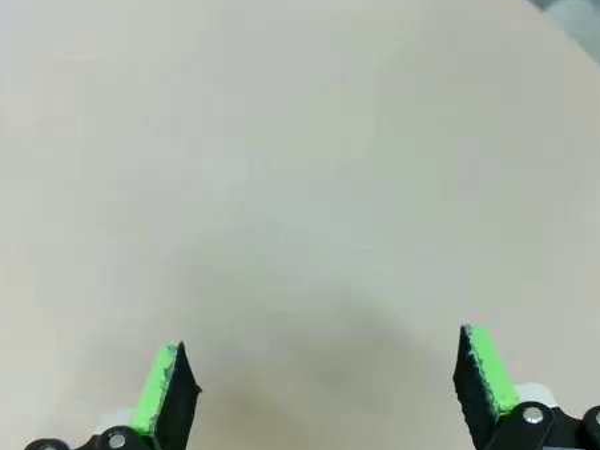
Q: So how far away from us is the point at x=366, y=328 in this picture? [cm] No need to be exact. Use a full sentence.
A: From the lens, the point at x=366, y=328 is about 25 cm away.
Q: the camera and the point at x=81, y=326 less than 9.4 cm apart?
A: nope
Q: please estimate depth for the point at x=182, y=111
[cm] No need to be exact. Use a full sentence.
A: Seen from the camera, the point at x=182, y=111 lies at a depth of 25 cm.
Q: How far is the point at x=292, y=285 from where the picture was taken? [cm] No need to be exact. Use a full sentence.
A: The distance from the camera to the point at x=292, y=285 is 25 cm.
